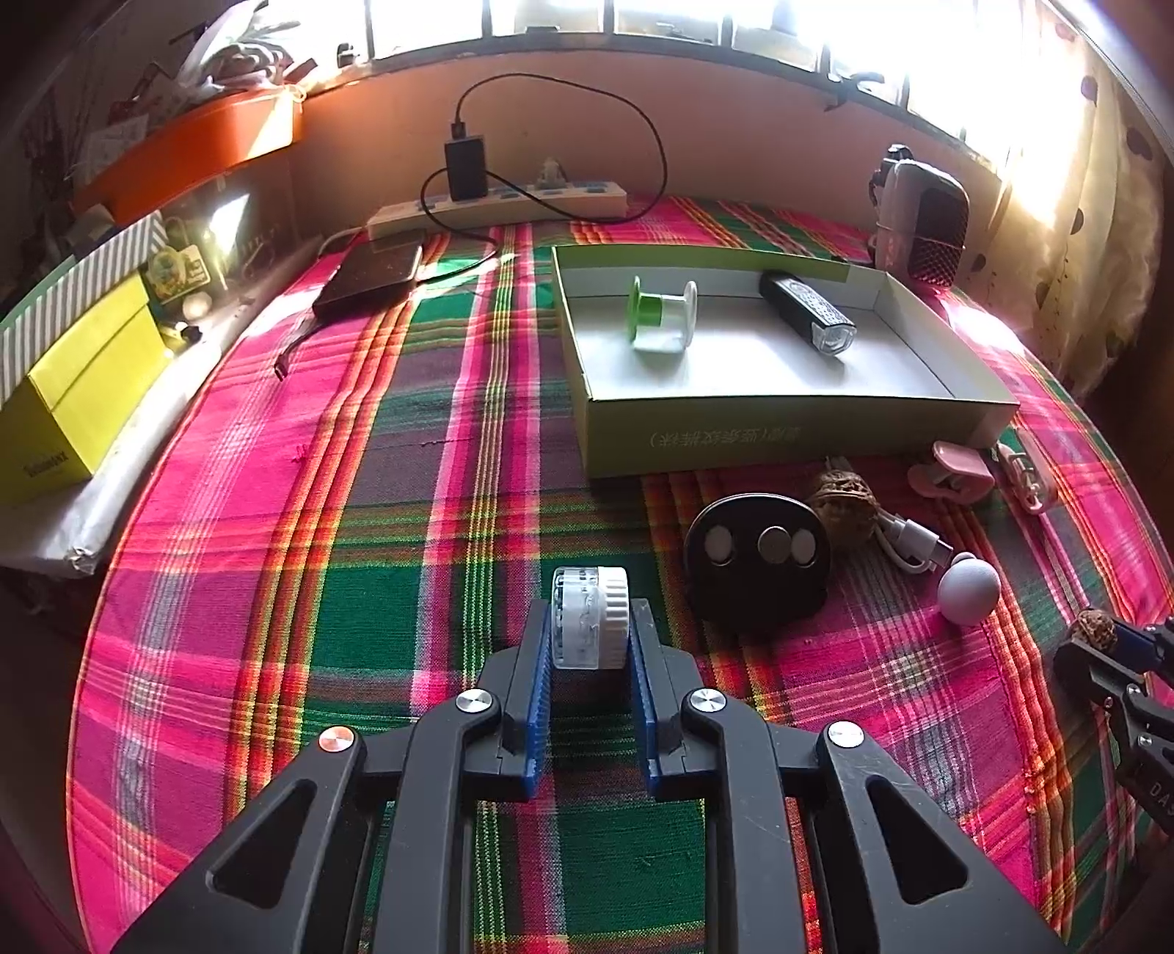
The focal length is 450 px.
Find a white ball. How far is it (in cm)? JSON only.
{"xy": [969, 591], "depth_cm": 11.1}
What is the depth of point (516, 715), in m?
0.07
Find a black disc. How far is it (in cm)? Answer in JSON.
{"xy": [759, 562], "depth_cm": 12.2}
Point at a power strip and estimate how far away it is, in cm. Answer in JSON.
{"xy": [505, 206], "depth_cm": 35.8}
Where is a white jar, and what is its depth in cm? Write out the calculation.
Position in the image: (590, 618)
Opposite edges: (590, 566), (590, 671)
Span in the image = 671 − 566 = 105 px
True span ≈ 2.6 cm
Distance = focal length × true span / span in the image = 450 × 2.6 / 105 = 11.1 cm
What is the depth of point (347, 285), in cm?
26.2
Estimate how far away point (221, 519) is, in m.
0.15
